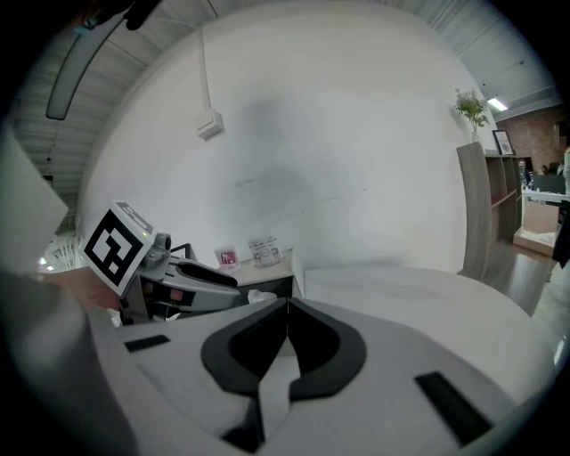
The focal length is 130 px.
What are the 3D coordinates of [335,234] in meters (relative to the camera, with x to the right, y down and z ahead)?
(0.154, 0.016, 0.412)

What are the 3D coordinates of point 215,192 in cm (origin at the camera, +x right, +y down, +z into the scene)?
(-25.2, -12.9, 43.2)

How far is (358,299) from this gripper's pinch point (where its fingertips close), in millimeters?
192

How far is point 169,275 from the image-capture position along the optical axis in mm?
115

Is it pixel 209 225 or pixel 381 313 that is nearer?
pixel 381 313

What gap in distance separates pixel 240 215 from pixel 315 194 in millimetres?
254

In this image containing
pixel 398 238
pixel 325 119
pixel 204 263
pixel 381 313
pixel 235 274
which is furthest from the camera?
pixel 204 263

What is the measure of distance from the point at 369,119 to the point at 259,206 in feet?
1.54

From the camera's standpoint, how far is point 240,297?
162 millimetres

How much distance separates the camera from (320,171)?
0.38m

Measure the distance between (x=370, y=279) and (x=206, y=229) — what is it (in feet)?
1.75

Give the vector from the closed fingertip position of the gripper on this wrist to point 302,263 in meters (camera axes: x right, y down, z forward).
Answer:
(0.059, 0.059, 0.333)

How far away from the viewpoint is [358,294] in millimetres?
227

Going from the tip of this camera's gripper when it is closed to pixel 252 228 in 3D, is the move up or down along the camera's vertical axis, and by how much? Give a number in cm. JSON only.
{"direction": "up", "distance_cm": 5.7}

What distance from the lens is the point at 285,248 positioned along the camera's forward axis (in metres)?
0.44

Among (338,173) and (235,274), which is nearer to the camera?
(235,274)

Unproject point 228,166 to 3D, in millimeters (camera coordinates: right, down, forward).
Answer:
(-197, -212, 411)

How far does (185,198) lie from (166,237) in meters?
0.41

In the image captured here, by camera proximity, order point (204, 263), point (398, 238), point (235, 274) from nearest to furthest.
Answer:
1. point (235, 274)
2. point (398, 238)
3. point (204, 263)

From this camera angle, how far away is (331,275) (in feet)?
1.03

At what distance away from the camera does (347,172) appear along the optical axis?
37.4 centimetres

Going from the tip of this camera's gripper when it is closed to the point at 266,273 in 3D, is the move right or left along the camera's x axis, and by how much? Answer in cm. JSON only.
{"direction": "left", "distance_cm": 3.5}

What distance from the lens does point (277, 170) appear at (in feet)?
1.30

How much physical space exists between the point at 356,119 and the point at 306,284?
1.707 feet

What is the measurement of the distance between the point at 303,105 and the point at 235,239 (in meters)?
0.51

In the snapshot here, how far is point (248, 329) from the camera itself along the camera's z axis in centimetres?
6.1

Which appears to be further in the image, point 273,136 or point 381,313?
point 273,136
